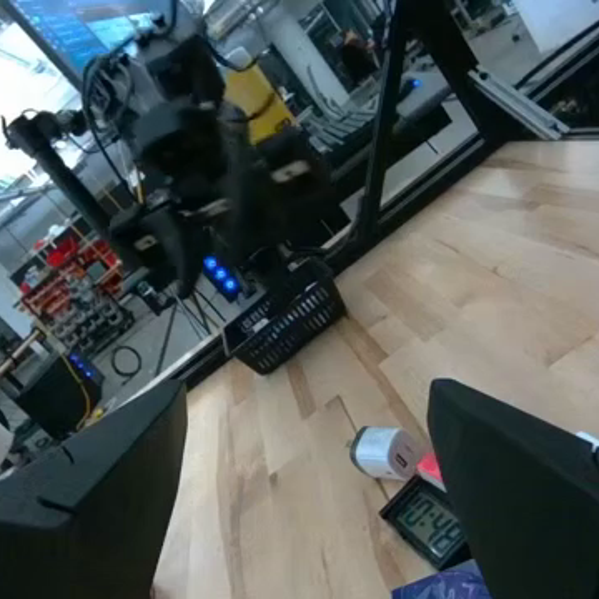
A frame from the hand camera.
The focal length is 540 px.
### how far is the hand from the small black display at the finger tips
(Unit: centimetres) Just the number.
23.1

